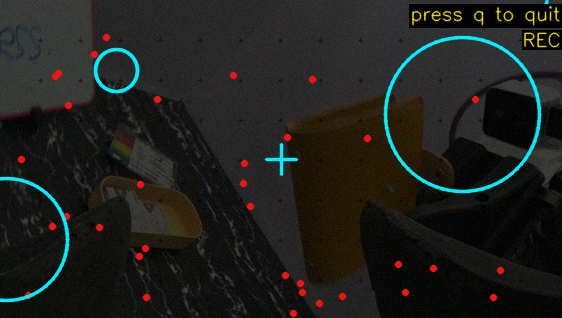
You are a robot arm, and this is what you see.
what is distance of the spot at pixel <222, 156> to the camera That's 102 cm.
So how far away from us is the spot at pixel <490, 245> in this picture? I'd say 27 cm.
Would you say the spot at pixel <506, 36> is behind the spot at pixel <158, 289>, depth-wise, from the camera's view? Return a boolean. true
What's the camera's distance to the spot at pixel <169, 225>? Roughly 66 cm from the viewpoint.
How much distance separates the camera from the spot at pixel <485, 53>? 77 cm from the camera.
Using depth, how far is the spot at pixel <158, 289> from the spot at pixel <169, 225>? 13 cm or so.
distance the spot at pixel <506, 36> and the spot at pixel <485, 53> Somewhere around 4 cm.
